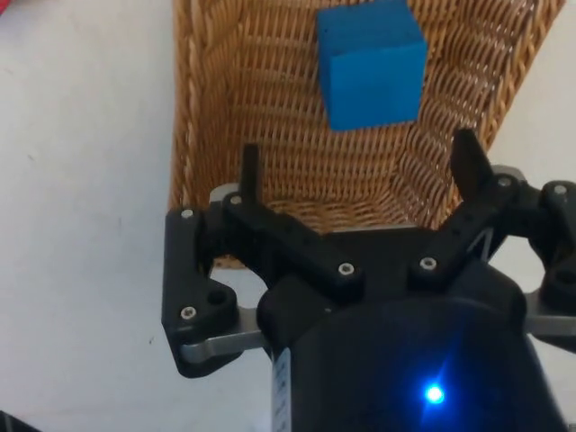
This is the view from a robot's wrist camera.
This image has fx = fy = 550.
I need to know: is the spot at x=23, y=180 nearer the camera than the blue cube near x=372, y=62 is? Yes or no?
no
